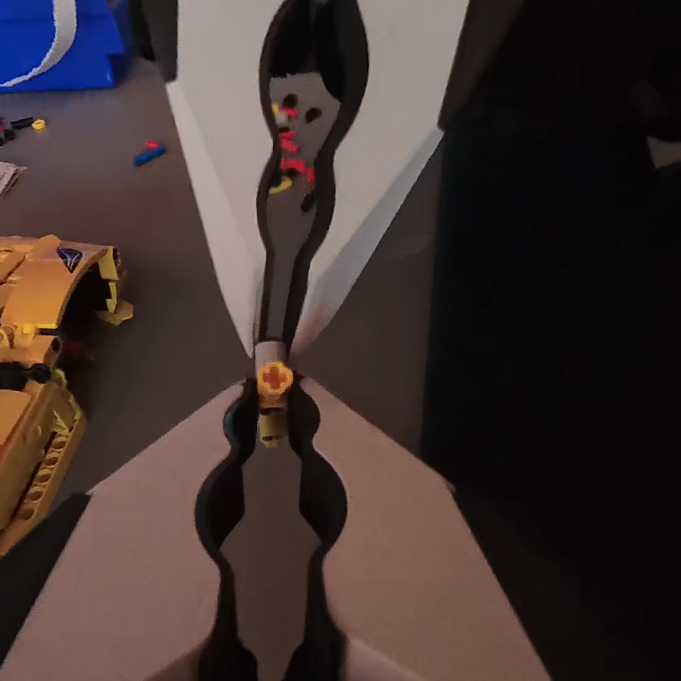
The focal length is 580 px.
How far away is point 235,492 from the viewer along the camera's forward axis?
100 mm

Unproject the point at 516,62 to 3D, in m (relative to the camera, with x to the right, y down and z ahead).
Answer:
(0.066, -0.104, 0.261)

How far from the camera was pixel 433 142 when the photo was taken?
14.3cm

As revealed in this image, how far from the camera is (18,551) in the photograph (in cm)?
7.5

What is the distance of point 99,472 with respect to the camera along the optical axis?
22.0 cm

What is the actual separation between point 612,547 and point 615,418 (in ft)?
0.16

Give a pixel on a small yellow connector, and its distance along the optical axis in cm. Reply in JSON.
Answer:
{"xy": [272, 409], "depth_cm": 13.4}

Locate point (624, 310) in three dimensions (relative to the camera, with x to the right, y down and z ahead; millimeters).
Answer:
(107, -7, 242)

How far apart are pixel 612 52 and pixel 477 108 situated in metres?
0.11

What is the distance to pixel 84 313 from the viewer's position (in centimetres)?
28.8

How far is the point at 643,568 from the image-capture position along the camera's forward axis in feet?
0.54

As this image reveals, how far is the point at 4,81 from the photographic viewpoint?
18.69 inches

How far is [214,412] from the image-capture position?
0.11m
